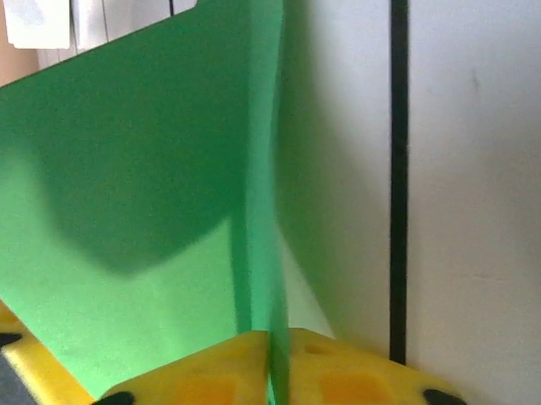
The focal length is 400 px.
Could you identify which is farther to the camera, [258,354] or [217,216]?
[217,216]

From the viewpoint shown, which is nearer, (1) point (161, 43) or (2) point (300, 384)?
(2) point (300, 384)

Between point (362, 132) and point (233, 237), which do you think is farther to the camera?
point (233, 237)

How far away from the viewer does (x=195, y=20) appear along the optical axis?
9.0 centimetres

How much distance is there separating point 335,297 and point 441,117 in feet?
0.153

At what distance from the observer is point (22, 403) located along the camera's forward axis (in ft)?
0.345

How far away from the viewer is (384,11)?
0.069 metres

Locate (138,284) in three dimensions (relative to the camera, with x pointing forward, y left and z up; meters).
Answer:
(0.097, 0.032, -0.020)

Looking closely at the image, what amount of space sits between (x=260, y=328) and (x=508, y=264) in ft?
0.196

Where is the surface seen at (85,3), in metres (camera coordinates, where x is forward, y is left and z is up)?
(0.255, 0.119, 0.128)

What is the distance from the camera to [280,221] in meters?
0.105

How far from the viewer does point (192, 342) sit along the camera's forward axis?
0.103m

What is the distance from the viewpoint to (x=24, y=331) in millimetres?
107

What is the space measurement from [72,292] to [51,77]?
4.9 cm

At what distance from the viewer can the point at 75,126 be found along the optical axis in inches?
3.42

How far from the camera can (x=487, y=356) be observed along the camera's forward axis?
6.3 centimetres

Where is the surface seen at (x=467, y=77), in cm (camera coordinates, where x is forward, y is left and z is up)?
(5.9, -2.9, 1.8)

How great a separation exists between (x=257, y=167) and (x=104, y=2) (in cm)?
18.0

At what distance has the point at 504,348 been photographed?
0.060m

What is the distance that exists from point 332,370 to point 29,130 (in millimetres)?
78
